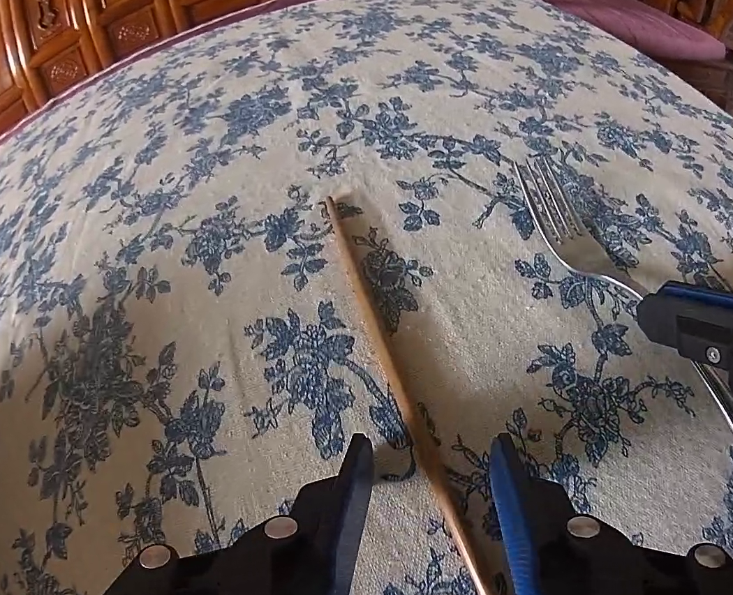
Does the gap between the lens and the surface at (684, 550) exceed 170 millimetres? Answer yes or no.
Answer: no
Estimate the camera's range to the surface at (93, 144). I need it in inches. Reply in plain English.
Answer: Relative to the camera, the surface at (93, 144) sits at a depth of 11.6 inches.
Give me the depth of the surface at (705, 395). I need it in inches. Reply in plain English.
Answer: The camera is separated from the surface at (705, 395) by 4.6 inches.
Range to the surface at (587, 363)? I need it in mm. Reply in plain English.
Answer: In camera coordinates, the surface at (587, 363) has a depth of 133 millimetres.
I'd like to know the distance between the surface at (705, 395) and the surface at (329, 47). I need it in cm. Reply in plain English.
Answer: distance from the surface at (705, 395) to the surface at (329, 47) is roughly 35.9 centimetres
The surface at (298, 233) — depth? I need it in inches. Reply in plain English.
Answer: The camera is separated from the surface at (298, 233) by 7.3 inches.
